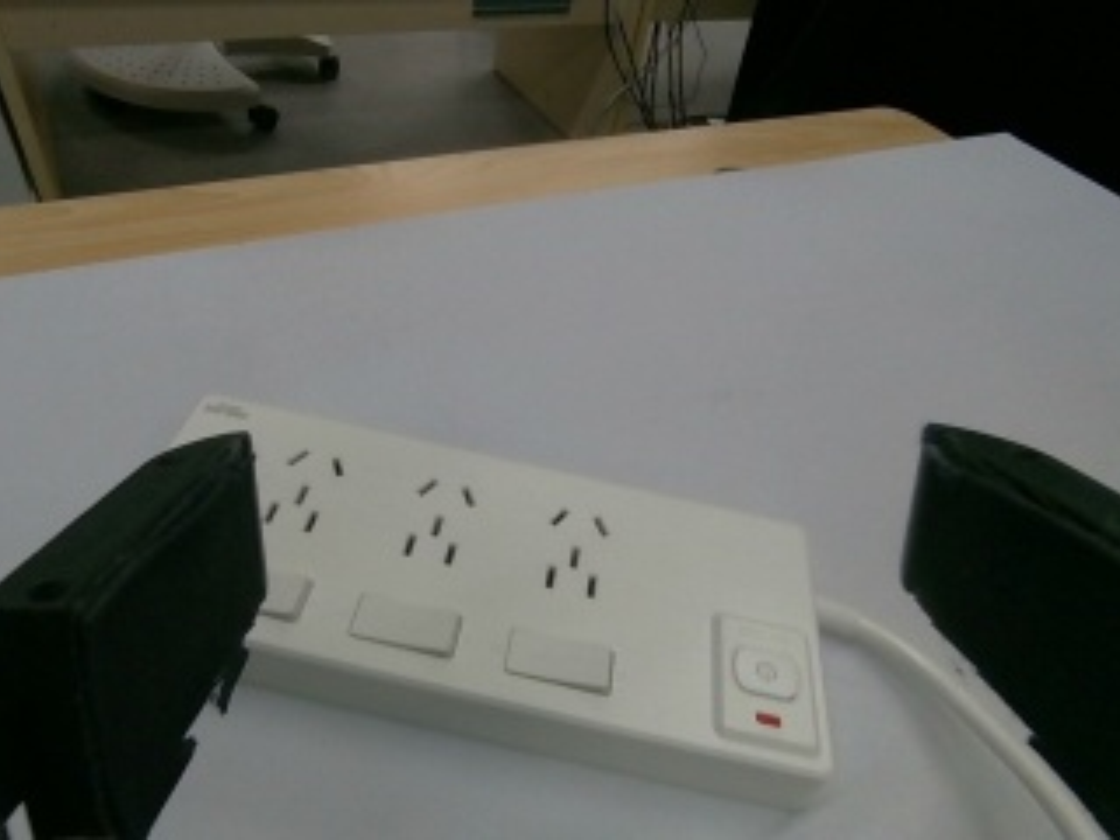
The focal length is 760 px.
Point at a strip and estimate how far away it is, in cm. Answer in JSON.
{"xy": [516, 596], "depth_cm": 22.4}
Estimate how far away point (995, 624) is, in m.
0.081
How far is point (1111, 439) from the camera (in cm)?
35.1
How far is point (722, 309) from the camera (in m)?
0.383
